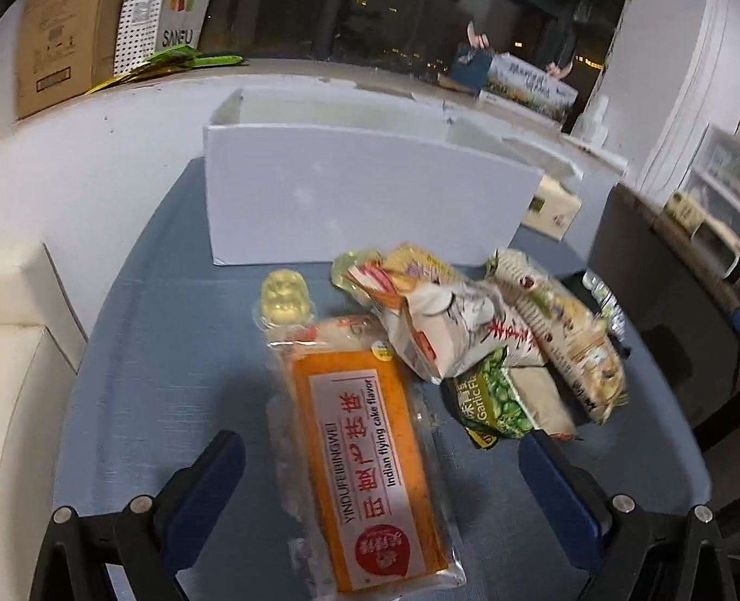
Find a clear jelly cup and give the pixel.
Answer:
(285, 296)

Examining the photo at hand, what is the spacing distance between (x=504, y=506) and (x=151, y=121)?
0.60 metres

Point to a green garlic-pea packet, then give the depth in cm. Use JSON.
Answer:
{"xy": [493, 400], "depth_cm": 16.9}

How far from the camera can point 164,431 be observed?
0.15 metres

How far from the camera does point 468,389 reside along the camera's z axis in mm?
180

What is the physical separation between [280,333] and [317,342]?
1.27 inches

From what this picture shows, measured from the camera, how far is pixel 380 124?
1.266 ft

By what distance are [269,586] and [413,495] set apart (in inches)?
3.36

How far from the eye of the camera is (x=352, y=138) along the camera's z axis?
0.21m

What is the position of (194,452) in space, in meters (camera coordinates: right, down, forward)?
(-0.096, 0.079, 0.147)

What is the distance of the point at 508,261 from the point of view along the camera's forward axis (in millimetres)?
258

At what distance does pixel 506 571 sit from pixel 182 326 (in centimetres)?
25.6

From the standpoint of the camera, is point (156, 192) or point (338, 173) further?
point (156, 192)

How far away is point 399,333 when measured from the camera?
0.15m

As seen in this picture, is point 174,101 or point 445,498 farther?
point 174,101

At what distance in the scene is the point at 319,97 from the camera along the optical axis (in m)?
0.35

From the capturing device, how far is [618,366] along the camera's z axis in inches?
7.96

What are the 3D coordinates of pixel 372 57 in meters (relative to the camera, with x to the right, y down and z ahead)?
(-0.003, -0.732, 0.801)

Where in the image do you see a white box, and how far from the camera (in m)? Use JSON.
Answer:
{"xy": [358, 199], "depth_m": 0.245}

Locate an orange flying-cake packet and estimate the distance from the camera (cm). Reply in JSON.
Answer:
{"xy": [369, 475], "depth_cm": 13.8}

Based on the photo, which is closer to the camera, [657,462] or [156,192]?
[657,462]
